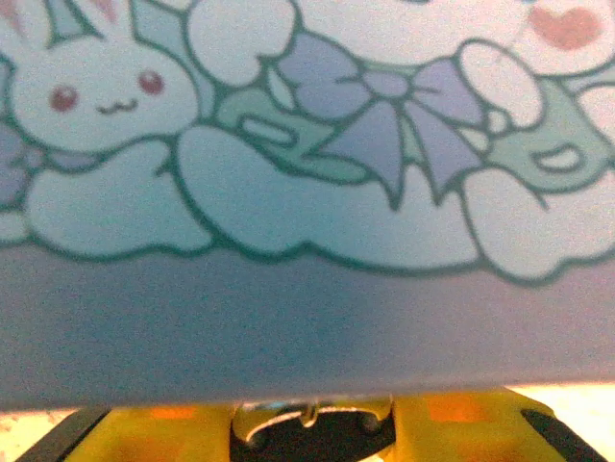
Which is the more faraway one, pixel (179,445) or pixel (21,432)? Pixel (21,432) sits farther back.
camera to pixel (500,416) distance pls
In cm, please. Roughly 6 cm.
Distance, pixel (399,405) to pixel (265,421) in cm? I get 2 cm.
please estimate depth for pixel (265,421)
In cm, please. Around 6 cm.
